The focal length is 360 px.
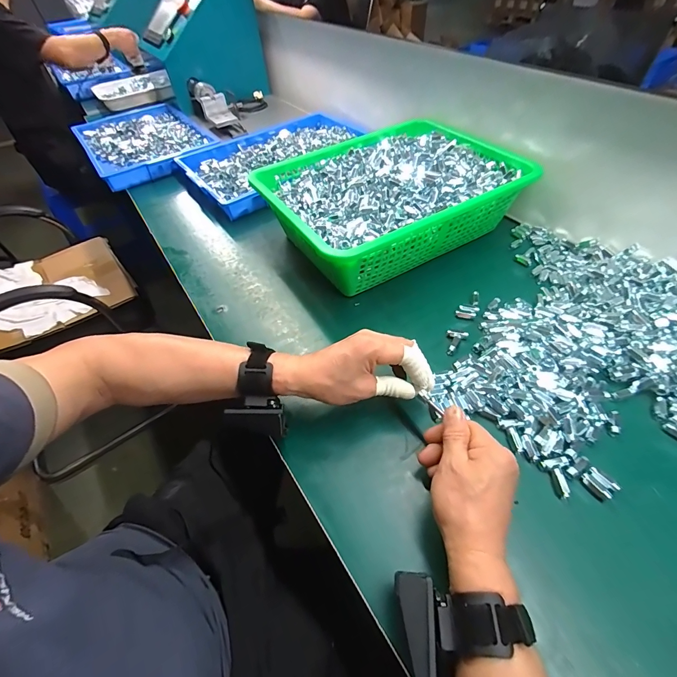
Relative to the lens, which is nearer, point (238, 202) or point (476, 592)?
point (476, 592)

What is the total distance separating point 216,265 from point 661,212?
672 mm

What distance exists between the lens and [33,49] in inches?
46.27

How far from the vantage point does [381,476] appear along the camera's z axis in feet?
1.25

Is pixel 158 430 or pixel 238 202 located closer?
pixel 238 202

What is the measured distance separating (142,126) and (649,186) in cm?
115.6

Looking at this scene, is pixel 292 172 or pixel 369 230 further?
pixel 292 172

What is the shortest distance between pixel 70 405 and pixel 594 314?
0.62m

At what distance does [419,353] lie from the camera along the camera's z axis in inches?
15.02

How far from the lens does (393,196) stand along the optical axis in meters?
0.56

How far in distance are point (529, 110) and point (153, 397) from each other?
0.69m

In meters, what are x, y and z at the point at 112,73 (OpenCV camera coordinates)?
(-0.871, -1.018, 1.382)

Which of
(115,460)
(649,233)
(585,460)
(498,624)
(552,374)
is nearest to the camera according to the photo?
(498,624)

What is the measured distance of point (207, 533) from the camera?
49.7cm

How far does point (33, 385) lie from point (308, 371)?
230mm

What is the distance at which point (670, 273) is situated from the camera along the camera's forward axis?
48.0 cm

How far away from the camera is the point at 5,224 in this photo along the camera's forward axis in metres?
2.03

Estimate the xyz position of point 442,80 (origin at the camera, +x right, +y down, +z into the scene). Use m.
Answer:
(0.196, -0.487, 0.678)

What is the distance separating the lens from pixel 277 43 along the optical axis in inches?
40.66

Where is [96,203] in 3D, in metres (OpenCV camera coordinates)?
(-1.044, -0.584, 1.551)

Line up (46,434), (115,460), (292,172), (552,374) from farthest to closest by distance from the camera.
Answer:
(115,460) → (292,172) → (552,374) → (46,434)

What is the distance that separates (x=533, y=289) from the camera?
537mm

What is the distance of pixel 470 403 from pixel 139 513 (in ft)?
1.60
